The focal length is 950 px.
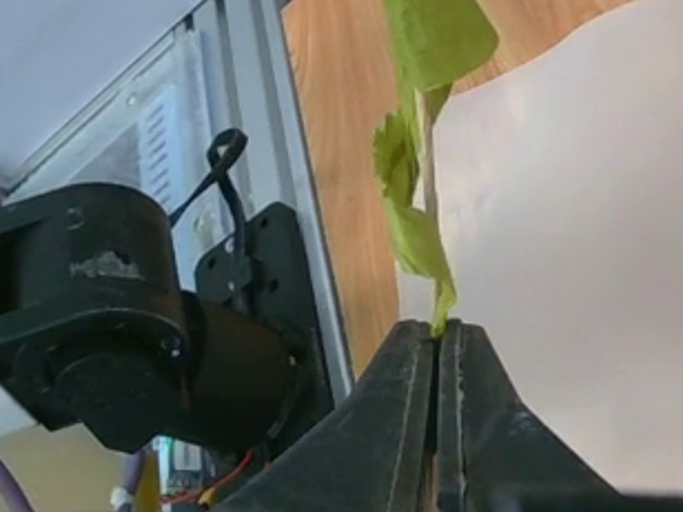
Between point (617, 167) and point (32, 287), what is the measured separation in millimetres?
226

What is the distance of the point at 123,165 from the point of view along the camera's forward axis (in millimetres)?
644

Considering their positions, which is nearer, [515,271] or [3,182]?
[515,271]

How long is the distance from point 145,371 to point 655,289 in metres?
0.19

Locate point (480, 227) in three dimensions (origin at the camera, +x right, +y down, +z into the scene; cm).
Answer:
(6.1, -1.3, 41.0)

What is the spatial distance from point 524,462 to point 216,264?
1.437ft

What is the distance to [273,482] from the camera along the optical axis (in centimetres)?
8.7

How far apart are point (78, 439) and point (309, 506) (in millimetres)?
503

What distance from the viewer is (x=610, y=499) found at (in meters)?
0.04

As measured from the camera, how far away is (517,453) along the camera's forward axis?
90mm

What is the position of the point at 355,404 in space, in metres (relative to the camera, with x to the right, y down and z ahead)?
(0.002, 0.016, 0.107)

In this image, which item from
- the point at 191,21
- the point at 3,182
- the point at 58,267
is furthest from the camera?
the point at 3,182

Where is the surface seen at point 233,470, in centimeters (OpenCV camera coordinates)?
(-4.7, 9.7, 43.9)

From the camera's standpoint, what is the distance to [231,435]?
0.42 meters

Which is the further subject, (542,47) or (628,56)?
(542,47)

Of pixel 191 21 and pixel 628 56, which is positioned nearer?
pixel 628 56

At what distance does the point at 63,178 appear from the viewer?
0.69 metres

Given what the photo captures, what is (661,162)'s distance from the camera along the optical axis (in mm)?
357

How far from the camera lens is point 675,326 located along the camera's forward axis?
329mm

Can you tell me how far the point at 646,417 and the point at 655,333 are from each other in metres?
0.03

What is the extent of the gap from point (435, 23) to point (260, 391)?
29.9cm

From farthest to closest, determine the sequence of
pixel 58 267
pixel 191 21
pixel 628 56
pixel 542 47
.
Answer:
1. pixel 191 21
2. pixel 542 47
3. pixel 628 56
4. pixel 58 267

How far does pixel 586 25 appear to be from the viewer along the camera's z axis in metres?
0.41
